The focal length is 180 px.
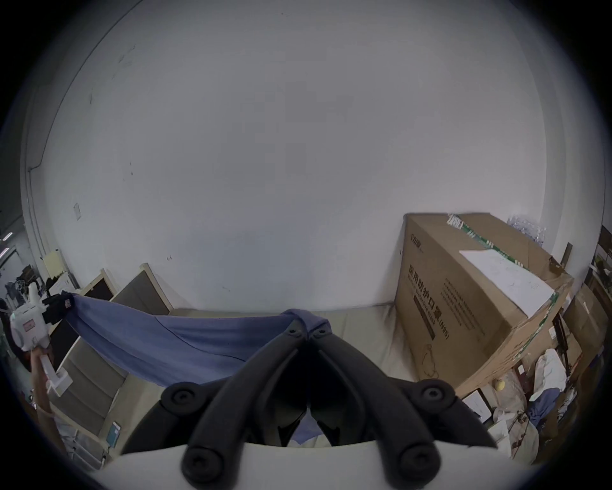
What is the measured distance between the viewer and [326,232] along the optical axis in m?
0.744

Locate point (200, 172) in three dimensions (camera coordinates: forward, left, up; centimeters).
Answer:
(65.4, 45.4, 31.3)

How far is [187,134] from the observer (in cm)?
57.4

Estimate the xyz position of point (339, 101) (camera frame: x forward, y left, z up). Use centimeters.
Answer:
(50.5, -12.0, 50.7)

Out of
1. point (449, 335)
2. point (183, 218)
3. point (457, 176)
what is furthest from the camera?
point (183, 218)

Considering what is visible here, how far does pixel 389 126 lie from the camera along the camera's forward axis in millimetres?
526

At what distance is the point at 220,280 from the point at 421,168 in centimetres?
110.4

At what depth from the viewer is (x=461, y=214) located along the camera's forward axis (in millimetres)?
640

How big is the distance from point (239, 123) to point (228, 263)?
641mm

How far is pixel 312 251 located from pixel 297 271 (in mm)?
132

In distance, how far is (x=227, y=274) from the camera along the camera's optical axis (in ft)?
2.912

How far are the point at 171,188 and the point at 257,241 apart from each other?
51.3 cm

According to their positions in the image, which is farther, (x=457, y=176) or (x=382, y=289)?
(x=382, y=289)

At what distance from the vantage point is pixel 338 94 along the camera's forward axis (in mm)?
491

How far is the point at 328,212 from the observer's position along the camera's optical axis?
0.707 meters

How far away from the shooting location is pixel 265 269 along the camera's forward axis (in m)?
0.851

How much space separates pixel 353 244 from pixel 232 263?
583 mm

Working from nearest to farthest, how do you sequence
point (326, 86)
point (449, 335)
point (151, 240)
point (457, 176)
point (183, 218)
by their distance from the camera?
point (449, 335), point (326, 86), point (457, 176), point (183, 218), point (151, 240)

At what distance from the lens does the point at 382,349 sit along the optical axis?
665 millimetres

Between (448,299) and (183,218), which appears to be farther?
(183,218)

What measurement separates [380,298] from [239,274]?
74.4cm

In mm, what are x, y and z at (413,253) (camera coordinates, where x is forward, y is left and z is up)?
(657, -438, -31)

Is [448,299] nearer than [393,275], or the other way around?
[448,299]
